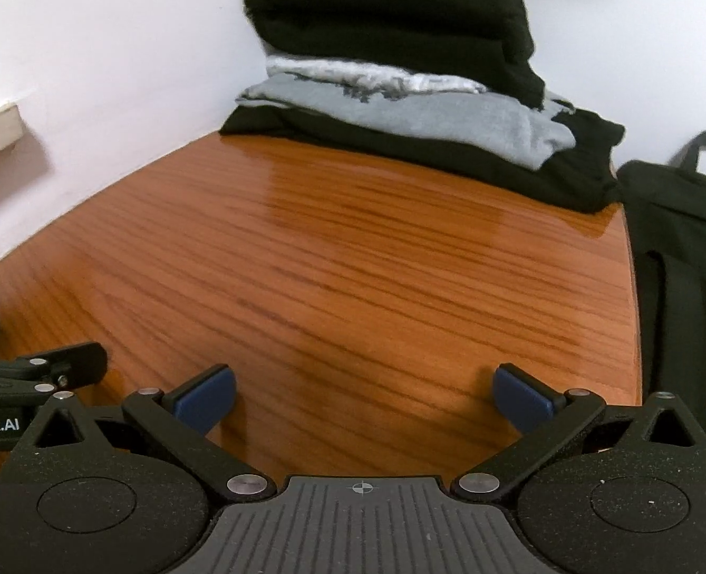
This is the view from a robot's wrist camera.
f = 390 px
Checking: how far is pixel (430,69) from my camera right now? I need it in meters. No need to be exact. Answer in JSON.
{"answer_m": 0.35}
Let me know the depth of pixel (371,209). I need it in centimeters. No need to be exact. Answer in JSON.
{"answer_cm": 26}
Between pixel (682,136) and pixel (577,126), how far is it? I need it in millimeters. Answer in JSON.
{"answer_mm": 234}
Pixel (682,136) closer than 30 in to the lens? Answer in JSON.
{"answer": true}
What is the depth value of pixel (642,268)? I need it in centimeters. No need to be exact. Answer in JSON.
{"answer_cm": 39}
